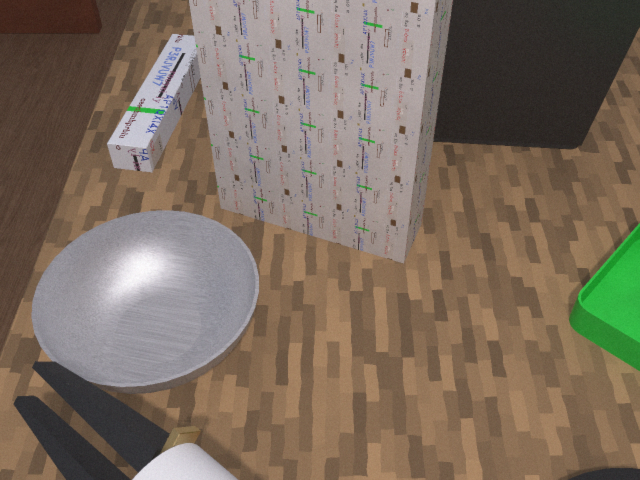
The real width of the bowl at (x=146, y=301) is roughly 0.18m.
